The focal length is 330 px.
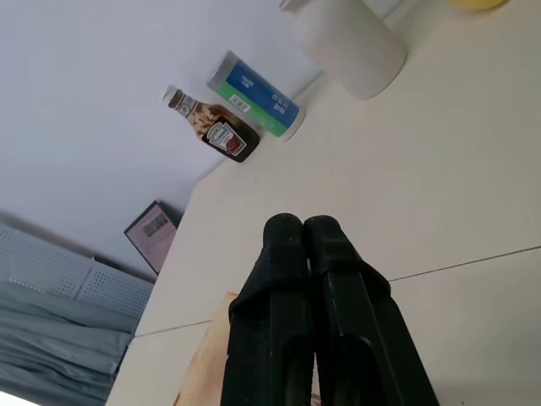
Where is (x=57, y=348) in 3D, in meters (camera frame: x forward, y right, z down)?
(1.230, -0.778, 0.542)

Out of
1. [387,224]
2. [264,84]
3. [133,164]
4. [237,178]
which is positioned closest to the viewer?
[387,224]

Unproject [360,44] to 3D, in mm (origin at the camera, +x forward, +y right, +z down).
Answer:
(347, 99, -166)

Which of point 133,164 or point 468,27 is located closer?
point 468,27

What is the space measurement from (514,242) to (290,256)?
0.573 feet

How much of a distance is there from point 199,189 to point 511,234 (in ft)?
2.372

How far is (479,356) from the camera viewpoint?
17.0cm

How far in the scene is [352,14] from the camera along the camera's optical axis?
33.6 cm

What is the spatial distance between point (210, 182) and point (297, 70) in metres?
0.330

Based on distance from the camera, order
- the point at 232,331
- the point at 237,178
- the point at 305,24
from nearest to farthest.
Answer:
the point at 232,331 → the point at 305,24 → the point at 237,178

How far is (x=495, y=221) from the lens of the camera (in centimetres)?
20.0

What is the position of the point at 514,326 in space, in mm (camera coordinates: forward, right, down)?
(165, 125, 62)

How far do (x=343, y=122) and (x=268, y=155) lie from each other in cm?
17.8

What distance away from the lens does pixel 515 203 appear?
19.6 cm

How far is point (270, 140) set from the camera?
596 millimetres

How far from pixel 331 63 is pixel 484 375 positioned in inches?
12.51

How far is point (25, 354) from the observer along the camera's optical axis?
1.183 meters

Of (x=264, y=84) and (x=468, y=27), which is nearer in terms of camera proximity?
(x=468, y=27)

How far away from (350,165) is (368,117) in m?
0.064

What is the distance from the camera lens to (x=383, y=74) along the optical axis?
14.33 inches

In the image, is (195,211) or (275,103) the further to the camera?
(195,211)

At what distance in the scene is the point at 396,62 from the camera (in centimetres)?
36.1

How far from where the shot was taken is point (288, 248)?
77 mm
